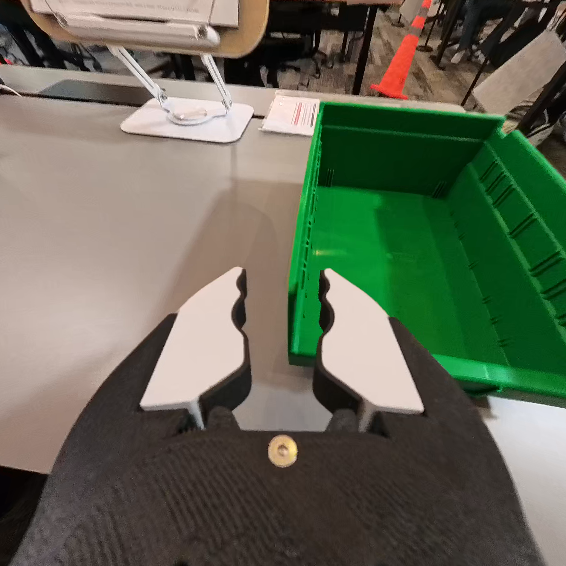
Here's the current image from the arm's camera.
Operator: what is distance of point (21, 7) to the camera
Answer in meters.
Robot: around 1.442m
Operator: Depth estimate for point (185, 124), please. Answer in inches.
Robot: around 18.1in
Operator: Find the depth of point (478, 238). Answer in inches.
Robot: around 10.7in
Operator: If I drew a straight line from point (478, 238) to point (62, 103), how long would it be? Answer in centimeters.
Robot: around 79.4cm
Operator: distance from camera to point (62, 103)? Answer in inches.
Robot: around 20.1in
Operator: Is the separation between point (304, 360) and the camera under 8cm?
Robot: nope
